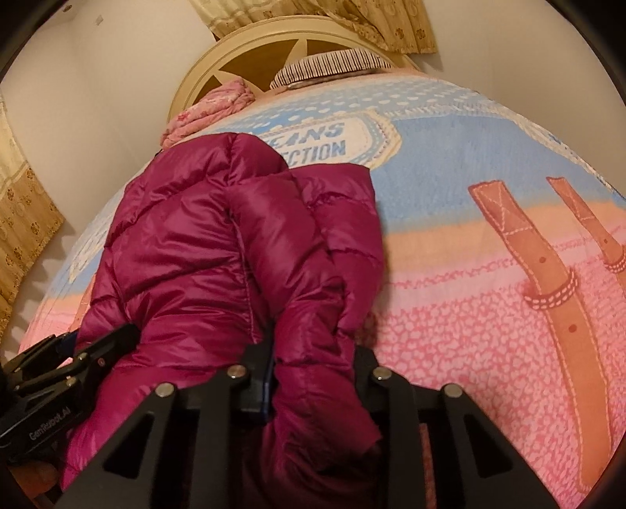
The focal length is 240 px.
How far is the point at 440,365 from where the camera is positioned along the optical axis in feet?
0.337

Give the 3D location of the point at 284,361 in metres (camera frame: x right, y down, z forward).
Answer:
(-0.007, 0.033, 0.079)

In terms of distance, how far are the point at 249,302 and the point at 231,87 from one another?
1.592 m

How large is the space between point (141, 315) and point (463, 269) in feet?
0.685

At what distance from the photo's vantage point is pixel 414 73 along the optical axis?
78.5 centimetres

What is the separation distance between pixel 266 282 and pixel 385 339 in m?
0.072

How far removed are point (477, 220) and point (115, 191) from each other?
7.590ft

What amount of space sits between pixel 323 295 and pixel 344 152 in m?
0.263

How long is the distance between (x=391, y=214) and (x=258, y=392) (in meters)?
0.172

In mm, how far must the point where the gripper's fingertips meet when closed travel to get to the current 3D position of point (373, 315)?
40

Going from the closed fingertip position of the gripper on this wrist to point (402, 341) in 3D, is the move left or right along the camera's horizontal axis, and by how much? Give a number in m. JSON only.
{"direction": "right", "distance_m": 0.052}

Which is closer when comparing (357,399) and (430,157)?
(357,399)

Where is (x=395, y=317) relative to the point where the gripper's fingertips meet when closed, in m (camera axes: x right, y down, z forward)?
(0.051, -0.007, 0.001)

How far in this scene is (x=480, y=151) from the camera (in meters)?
0.214

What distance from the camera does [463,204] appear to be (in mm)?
172

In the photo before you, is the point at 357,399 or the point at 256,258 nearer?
the point at 357,399

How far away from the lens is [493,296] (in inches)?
4.45

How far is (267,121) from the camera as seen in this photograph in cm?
55.5

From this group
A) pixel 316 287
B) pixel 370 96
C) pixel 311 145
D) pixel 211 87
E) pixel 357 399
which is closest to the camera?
pixel 357 399

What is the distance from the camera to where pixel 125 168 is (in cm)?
159.2

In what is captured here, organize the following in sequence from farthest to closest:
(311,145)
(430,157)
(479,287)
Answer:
(311,145), (430,157), (479,287)

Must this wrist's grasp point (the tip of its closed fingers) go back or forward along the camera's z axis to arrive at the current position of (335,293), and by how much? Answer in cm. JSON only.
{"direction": "back", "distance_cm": 2.7}

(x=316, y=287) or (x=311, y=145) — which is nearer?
(x=316, y=287)

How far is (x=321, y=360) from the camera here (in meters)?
0.077

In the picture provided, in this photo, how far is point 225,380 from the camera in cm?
6.9

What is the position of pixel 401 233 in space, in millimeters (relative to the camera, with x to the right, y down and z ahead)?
(73, -25, 173)

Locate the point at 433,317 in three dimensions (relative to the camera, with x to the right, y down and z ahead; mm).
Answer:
(73, 29, 121)
